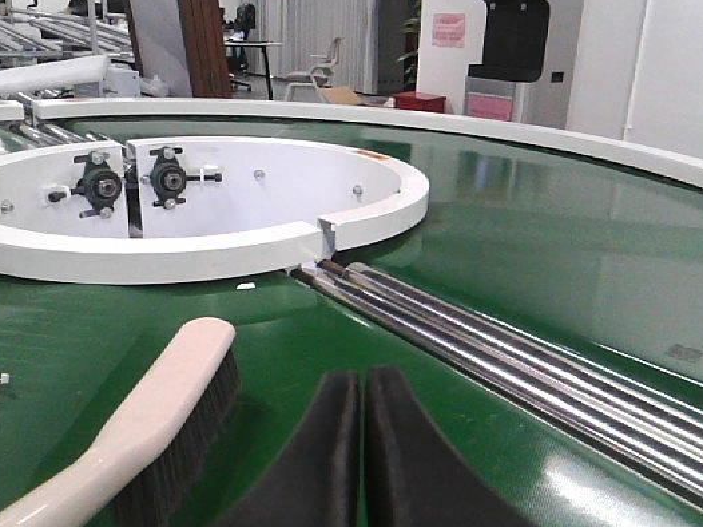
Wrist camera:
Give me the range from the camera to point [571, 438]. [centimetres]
Around 42.7 centimetres
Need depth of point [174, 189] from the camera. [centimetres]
Around 111.7 centimetres
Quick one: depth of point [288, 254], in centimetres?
Around 66.7 centimetres
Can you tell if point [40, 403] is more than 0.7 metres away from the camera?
No
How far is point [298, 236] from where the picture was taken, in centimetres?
Around 67.2 centimetres
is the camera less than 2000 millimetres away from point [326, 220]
Yes
